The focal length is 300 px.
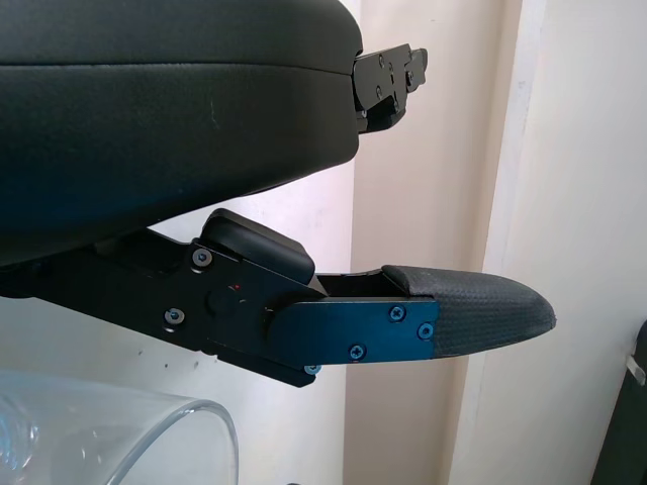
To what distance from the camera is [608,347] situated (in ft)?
1.895

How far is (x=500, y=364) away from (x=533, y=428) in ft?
0.597

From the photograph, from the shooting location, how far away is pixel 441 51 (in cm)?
50.2

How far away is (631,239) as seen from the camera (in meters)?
0.524

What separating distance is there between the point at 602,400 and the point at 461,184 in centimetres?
54.5

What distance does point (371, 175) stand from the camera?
0.575m

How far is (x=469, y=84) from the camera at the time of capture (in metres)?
0.506

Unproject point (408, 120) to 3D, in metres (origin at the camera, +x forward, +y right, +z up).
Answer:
(0.536, 0.166, 0.204)

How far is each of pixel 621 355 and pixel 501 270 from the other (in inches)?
13.08

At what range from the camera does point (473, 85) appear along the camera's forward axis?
0.506 meters

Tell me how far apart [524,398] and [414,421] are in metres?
0.241

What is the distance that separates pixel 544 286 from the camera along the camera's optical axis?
0.567 metres

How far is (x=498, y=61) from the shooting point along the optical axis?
0.480 metres

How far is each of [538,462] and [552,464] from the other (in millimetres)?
30

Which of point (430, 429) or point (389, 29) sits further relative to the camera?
point (430, 429)

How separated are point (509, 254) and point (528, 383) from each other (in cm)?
28.9

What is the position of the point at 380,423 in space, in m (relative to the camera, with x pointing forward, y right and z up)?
(0.726, 0.157, -0.459)

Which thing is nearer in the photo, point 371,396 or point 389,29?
point 389,29

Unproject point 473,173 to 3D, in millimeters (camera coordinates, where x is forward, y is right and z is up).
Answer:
(542, 285, 111)

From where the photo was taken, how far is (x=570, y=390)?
60.6 cm

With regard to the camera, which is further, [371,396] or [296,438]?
[371,396]
